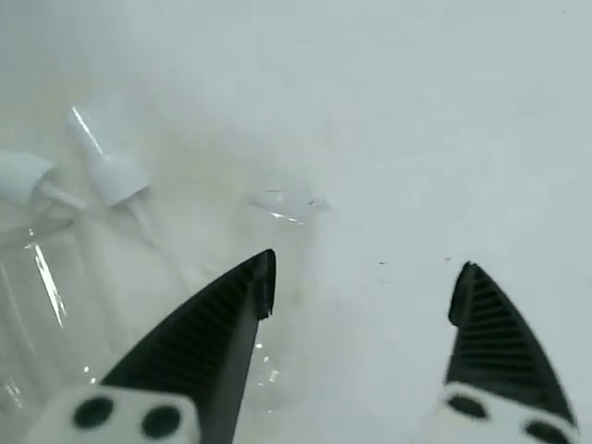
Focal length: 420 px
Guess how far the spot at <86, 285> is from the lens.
I'd estimate 205 mm.
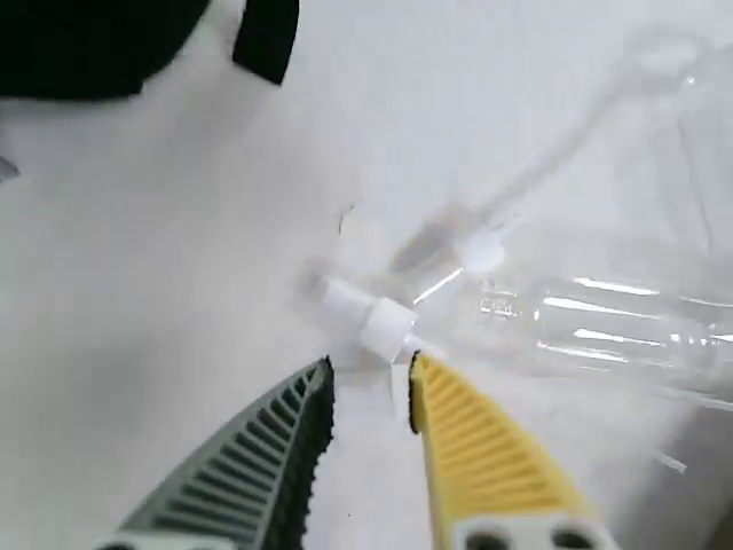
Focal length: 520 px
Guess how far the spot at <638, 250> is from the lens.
I'd estimate 227 mm.
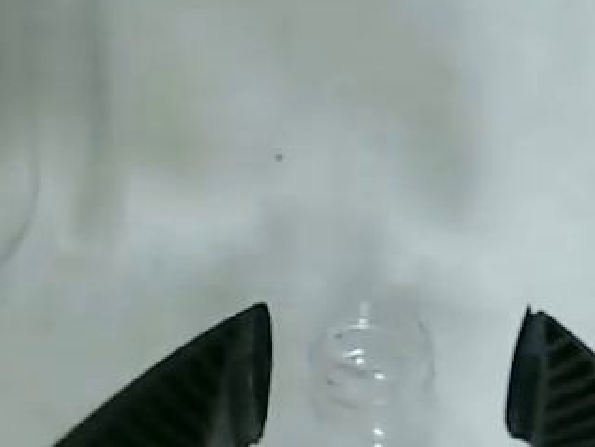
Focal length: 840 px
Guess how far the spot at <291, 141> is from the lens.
I'd estimate 137 mm.
